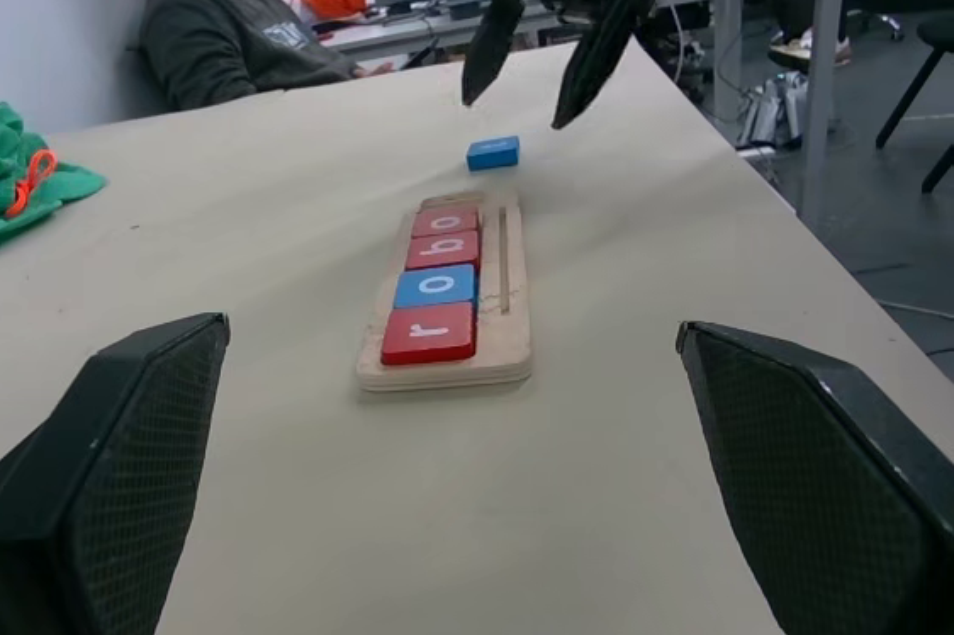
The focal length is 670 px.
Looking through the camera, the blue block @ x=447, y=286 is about 25 cm away.
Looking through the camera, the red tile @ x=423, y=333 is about 22 cm away.
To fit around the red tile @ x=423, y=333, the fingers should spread 3 cm.
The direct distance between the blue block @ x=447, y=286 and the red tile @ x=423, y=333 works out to 3 cm.
